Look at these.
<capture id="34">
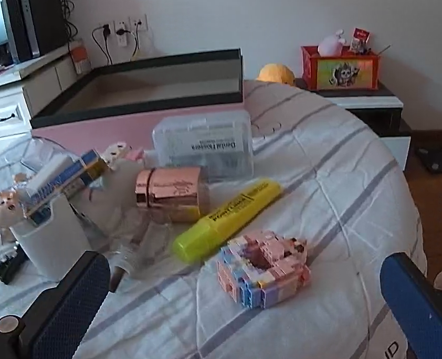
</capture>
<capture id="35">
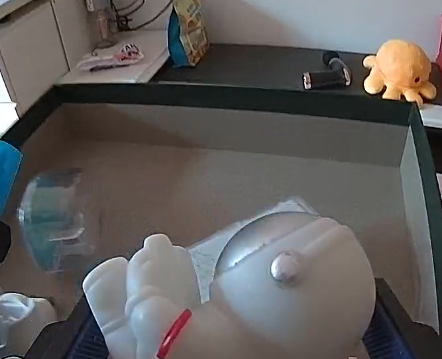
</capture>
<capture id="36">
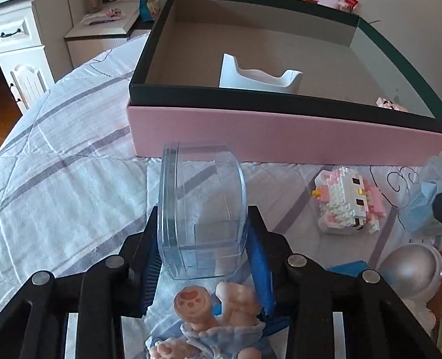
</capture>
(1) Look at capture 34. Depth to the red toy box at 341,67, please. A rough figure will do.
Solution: About 1267 mm from the camera.
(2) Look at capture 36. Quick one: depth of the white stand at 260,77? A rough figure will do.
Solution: Roughly 162 mm from the viewpoint.
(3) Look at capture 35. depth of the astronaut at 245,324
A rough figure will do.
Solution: 87 mm from the camera.
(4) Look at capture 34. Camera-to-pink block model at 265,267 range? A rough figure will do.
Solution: Somewhere near 192 mm.
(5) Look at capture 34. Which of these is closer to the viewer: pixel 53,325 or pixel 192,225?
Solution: Pixel 53,325 is the nearer one.
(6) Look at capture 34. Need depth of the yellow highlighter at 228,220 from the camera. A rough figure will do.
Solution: I'd estimate 244 mm.
